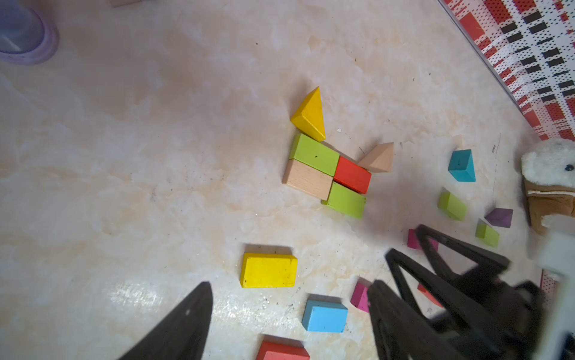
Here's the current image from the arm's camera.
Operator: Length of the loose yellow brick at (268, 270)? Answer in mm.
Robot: 62mm, roughly.
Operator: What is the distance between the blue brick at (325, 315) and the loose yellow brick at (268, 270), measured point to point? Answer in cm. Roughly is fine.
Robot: Somewhere around 10cm.
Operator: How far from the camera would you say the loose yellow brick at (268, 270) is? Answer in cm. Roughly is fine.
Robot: The loose yellow brick at (268, 270) sits about 22cm away.
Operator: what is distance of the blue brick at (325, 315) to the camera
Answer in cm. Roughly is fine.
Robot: Somewhere near 25cm.
